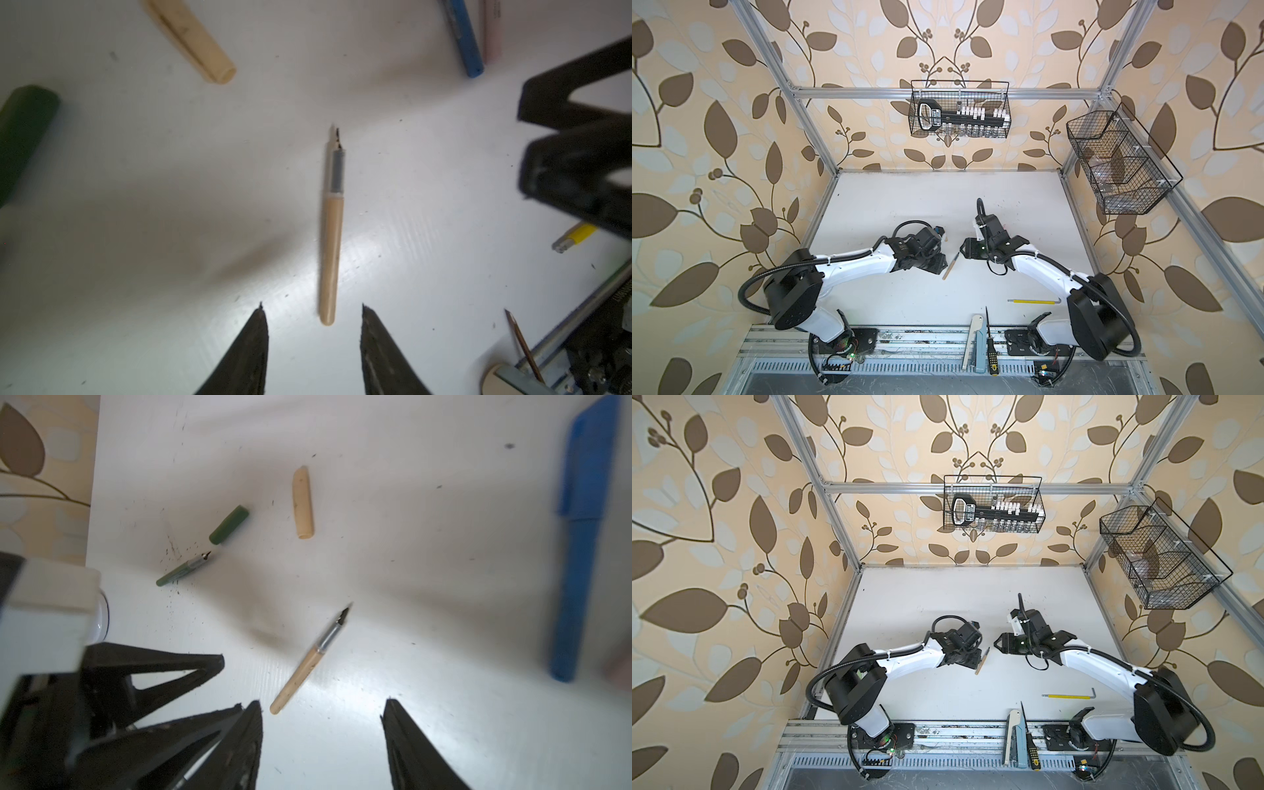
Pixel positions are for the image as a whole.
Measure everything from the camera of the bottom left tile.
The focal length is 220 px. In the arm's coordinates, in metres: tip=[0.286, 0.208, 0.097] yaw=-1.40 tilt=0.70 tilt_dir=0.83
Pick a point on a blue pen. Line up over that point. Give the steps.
Blue pen: pixel (577, 566)
Going straight down, the gripper lands at: (373, 663)
Error right in the picture ≈ 0.113 m
Error up in the picture ≈ 0.061 m
Picture right, in the arm's axes = (cos(yaw), sin(yaw)) = (cos(-1.40), sin(-1.40)) = (0.170, -0.985)
Picture up, in the arm's axes = (-sin(yaw), cos(yaw)) = (0.985, 0.170)
Move = error right × picture right + error up × picture up = 0.113 × (0.170, -0.985) + 0.061 × (0.985, 0.170) = (0.079, -0.101) m
New position = tip + move = (0.286, 0.208) + (0.079, -0.101) = (0.365, 0.107) m
Distance to move = √(0.079² + (-0.101)²) = 0.128 m
Lined up before the move (within 0.02 m)? 0.128 ≥ 0.02, so no
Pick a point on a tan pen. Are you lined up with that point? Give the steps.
Tan pen: pixel (307, 665)
Going straight down, the gripper lands at: (373, 663)
Error right in the picture ≈ -0.060 m
Error up in the picture ≈ -0.009 m
Picture right, in the arm's axes = (cos(yaw), sin(yaw)) = (cos(-1.40), sin(-1.40)) = (0.170, -0.985)
Picture up, in the arm's axes = (-sin(yaw), cos(yaw)) = (0.985, 0.170)
Move = error right × picture right + error up × picture up = -0.060 × (0.170, -0.985) + (-0.009) × (0.985, 0.170) = (-0.019, 0.058) m
New position = tip + move = (0.286, 0.208) + (-0.019, 0.058) = (0.267, 0.266) m
Distance to move = √((-0.019)² + 0.058²) = 0.061 m
Lined up (within 0.02 m)? 0.061 ≥ 0.02, so no
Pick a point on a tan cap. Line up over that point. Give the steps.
Tan cap: pixel (302, 503)
Going straight down, the gripper lands at: (373, 663)
Error right in the picture ≈ -0.057 m
Error up in the picture ≈ 0.128 m
Picture right, in the arm's axes = (cos(yaw), sin(yaw)) = (cos(-1.40), sin(-1.40)) = (0.170, -0.985)
Picture up, in the arm's axes = (-sin(yaw), cos(yaw)) = (0.985, 0.170)
Move = error right × picture right + error up × picture up = -0.057 × (0.170, -0.985) + 0.128 × (0.985, 0.170) = (0.116, 0.078) m
New position = tip + move = (0.286, 0.208) + (0.116, 0.078) = (0.402, 0.286) m
Distance to move = √(0.116² + 0.078²) = 0.140 m
Lined up before the move (within 0.02 m)? 0.140 ≥ 0.02, so no
